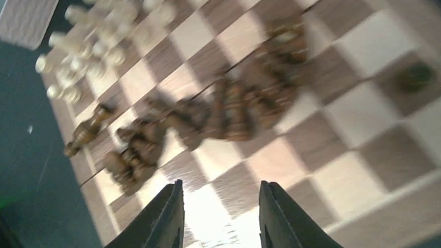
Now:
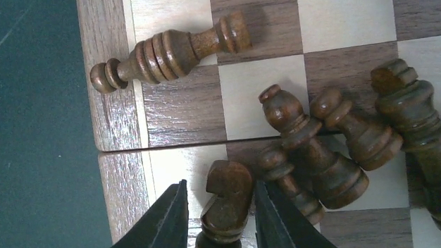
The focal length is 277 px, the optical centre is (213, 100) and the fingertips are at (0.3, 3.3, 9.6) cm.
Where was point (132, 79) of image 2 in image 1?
[81, 146]
